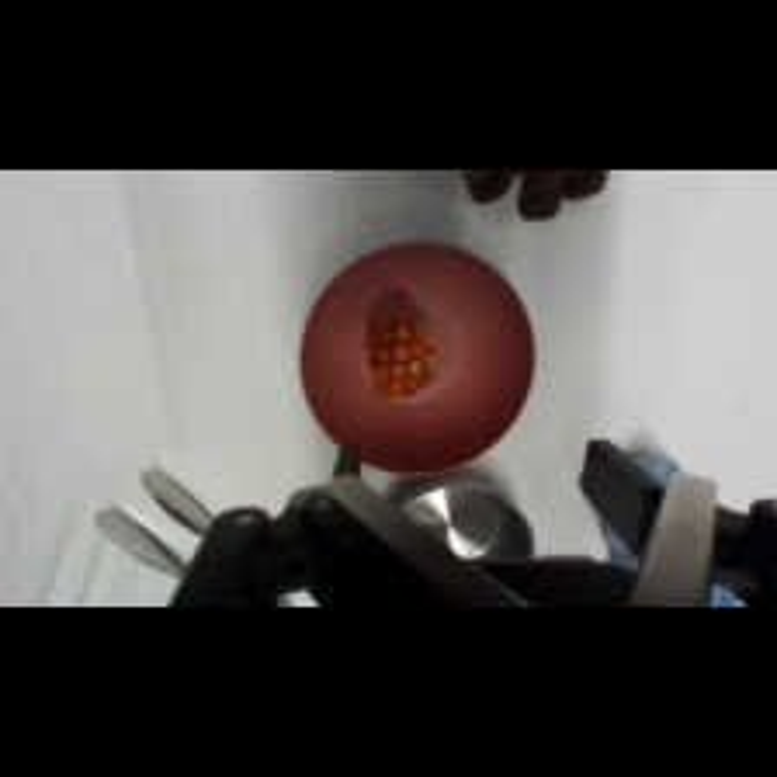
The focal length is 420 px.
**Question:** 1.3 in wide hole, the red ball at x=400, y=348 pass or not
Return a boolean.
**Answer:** false

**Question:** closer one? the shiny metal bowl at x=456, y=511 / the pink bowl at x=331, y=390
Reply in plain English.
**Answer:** Between the shiny metal bowl at x=456, y=511 and the pink bowl at x=331, y=390, the one that comes first in depth is the pink bowl.

